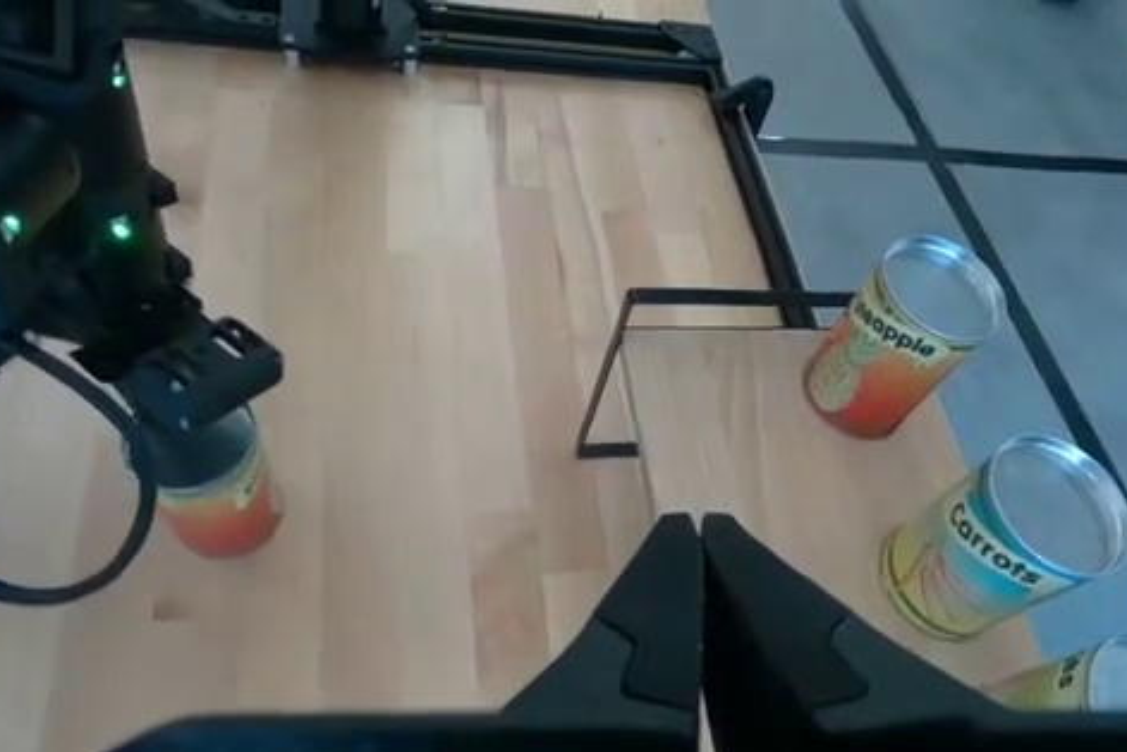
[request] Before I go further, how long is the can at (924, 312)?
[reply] 116 millimetres
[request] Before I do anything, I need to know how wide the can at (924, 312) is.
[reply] 61 millimetres
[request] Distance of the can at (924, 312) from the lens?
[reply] 381 millimetres
